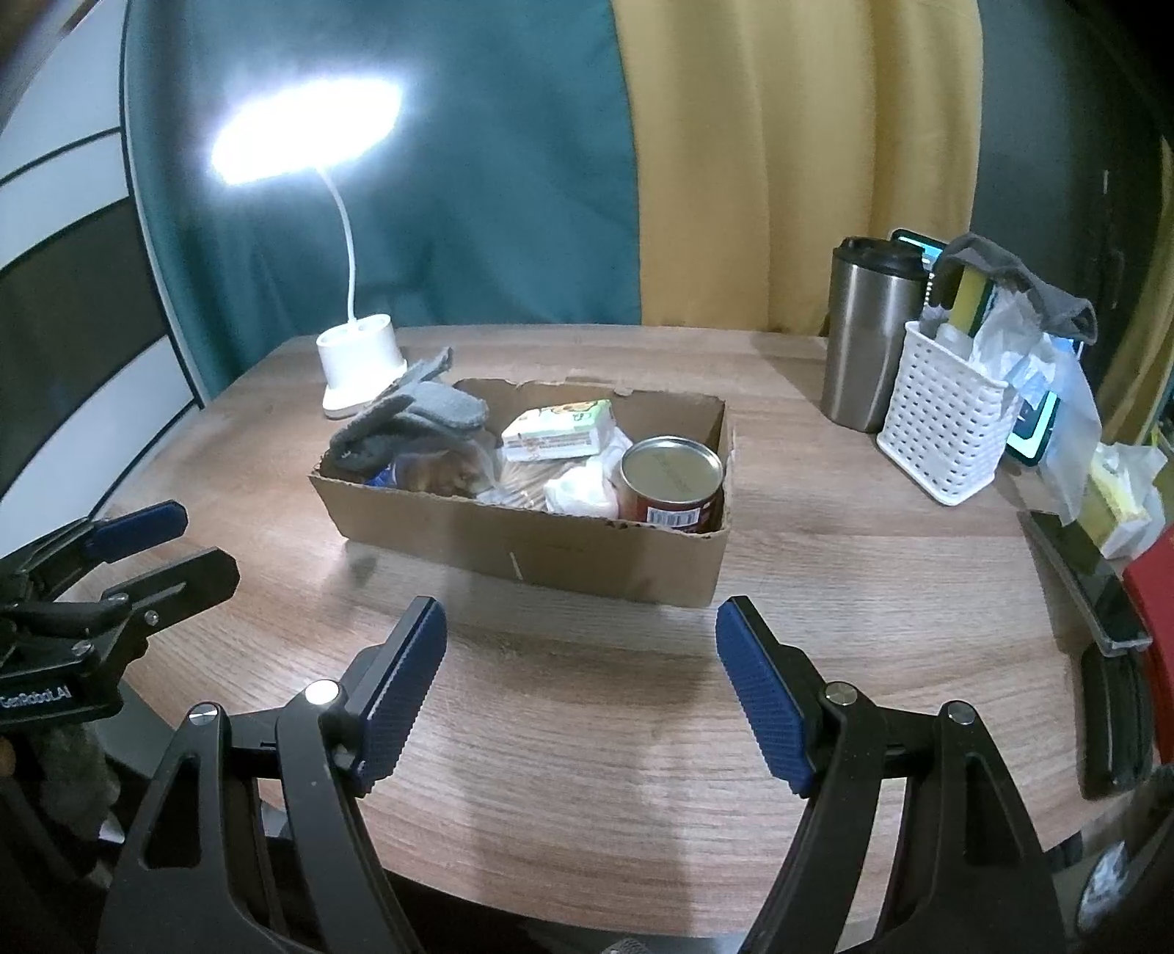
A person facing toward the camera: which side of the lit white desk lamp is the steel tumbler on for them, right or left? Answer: Left.
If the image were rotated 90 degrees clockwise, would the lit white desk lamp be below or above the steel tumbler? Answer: Above.
